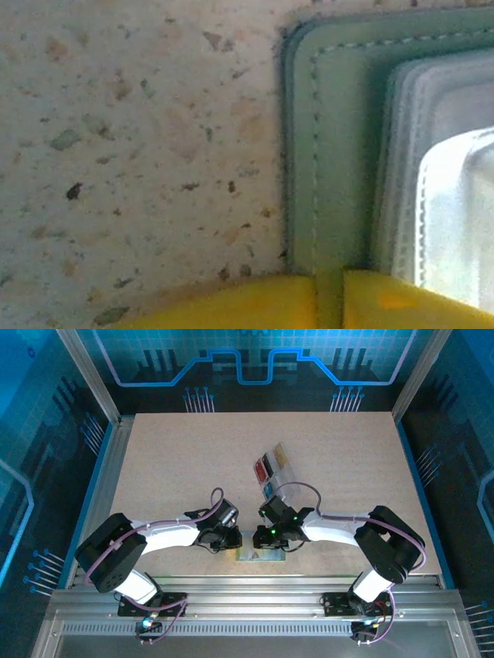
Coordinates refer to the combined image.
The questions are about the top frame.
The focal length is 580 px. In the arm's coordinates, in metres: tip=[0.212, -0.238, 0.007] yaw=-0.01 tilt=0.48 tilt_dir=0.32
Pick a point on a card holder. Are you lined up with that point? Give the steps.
Card holder: at (332, 161)
Going straight down, the gripper lands at: (317, 297)
Offset right in the image ≈ 0.001 m
Offset up in the image ≈ 0.025 m
Image right, in the arm's axes = (cos(yaw), sin(yaw)) = (cos(-0.01), sin(-0.01)) = (1.000, -0.010)
Image up, in the arm's axes = (-sin(yaw), cos(yaw)) = (0.010, 1.000)
Move = offset right · image right + offset up · image up = 0.001 · (1.000, -0.010) + 0.025 · (0.010, 1.000) = (0.001, 0.025) m
Goal = tip + move = (0.212, -0.238) + (0.001, 0.025) = (0.213, -0.213) m
Length of the move = √(0.001² + 0.025²) = 0.025 m
Lined up (within 0.02 m)? 0.025 ≥ 0.02, so no
